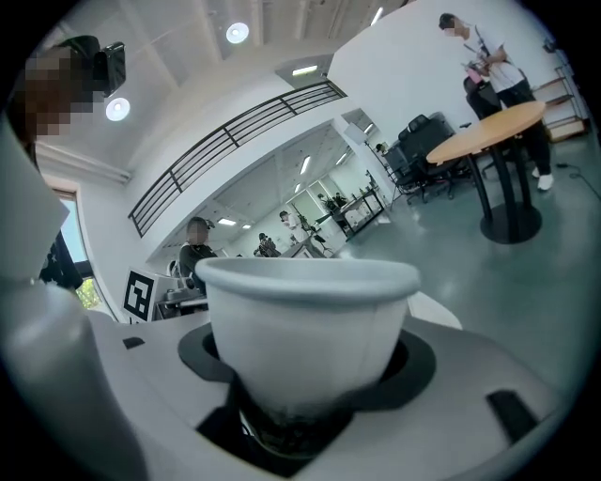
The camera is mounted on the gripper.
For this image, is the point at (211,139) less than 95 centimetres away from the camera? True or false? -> false
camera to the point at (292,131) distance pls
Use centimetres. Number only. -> 247.4
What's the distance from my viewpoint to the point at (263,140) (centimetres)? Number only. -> 239.6
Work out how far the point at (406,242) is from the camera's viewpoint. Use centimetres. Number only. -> 143.7
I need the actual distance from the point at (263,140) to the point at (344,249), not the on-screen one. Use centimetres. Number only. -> 263.2
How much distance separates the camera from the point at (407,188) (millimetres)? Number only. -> 2400
